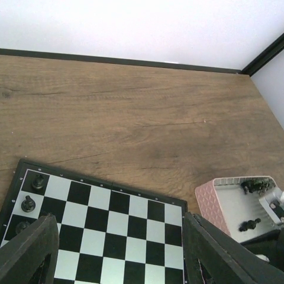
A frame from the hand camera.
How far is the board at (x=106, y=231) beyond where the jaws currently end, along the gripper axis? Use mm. Roughly 174 mm.
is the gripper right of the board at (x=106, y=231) yes
